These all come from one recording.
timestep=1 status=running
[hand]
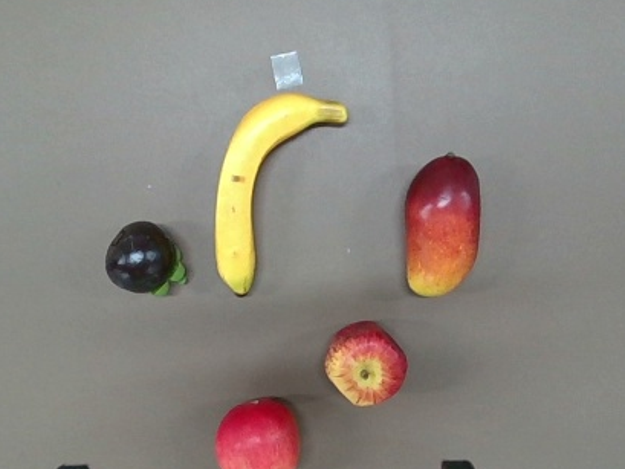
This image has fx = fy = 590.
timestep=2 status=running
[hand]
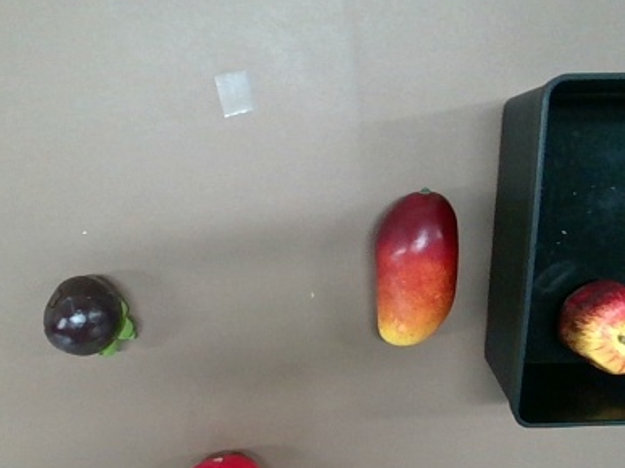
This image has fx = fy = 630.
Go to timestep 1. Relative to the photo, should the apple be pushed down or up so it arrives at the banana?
up
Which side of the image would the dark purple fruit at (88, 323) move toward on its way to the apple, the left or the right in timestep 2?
right
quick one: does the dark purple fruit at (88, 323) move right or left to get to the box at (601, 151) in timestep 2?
right
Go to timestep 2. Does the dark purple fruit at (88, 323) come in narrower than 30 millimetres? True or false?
false
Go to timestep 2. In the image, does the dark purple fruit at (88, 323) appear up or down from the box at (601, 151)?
down
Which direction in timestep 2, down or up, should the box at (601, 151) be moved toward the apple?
down
